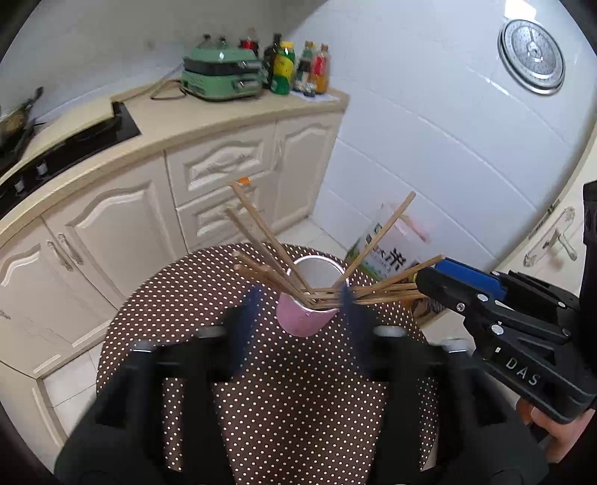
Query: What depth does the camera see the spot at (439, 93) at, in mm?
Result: around 625 mm
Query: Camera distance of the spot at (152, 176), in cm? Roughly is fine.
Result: around 52 cm
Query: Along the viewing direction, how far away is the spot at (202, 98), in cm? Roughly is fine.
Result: around 68 cm
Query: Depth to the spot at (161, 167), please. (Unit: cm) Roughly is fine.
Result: around 52 cm
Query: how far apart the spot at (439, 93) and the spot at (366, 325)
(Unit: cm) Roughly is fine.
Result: around 92 cm
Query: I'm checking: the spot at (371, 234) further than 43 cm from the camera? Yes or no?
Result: yes
